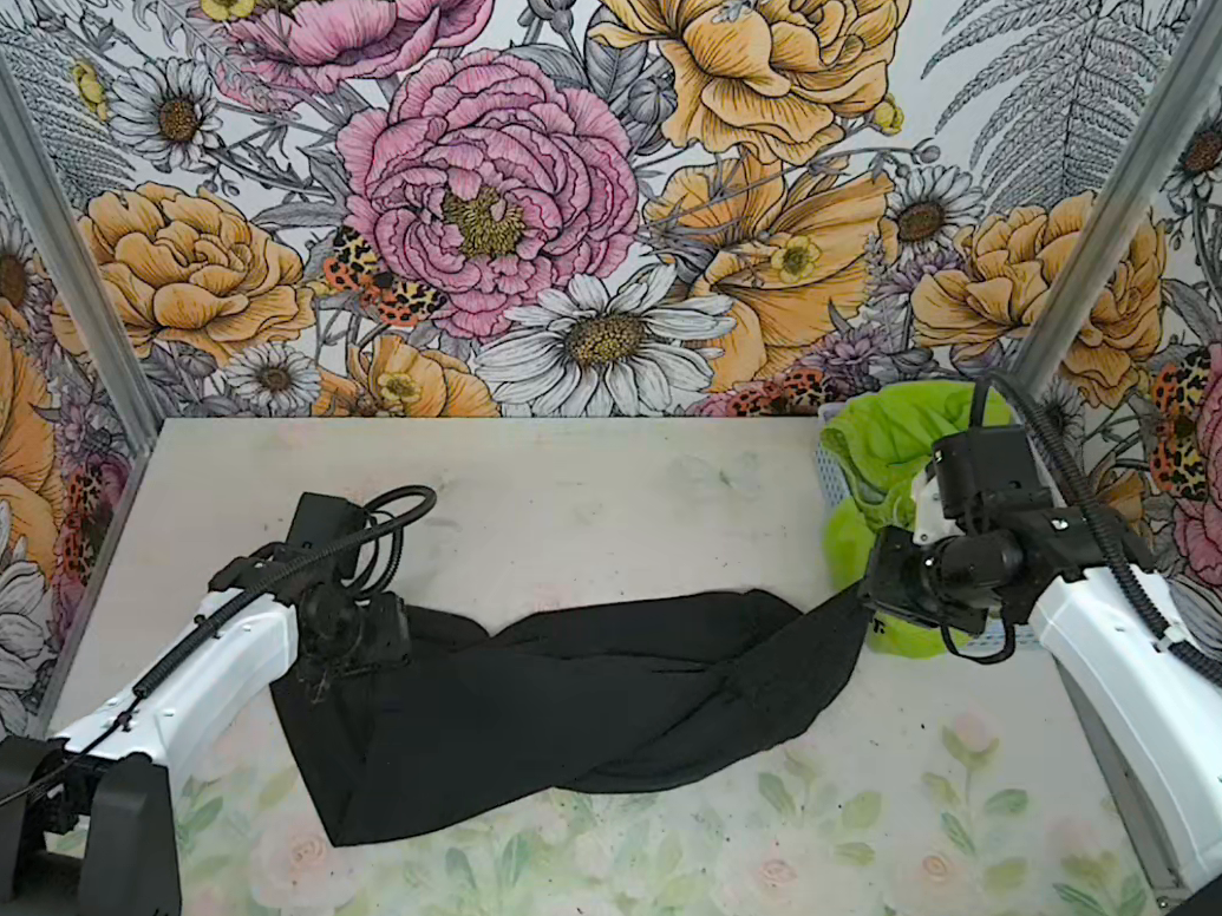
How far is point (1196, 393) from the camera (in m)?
0.92
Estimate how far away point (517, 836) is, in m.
0.88
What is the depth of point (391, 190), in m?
1.01
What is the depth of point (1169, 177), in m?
0.95
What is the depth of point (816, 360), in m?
1.20
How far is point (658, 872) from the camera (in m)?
0.86
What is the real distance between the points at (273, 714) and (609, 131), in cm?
72.5
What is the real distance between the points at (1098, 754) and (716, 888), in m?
0.45
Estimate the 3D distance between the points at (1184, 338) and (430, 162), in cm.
82.0
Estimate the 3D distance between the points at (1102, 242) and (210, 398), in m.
1.13
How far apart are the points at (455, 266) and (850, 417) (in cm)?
51.4
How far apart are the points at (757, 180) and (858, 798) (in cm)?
67.2
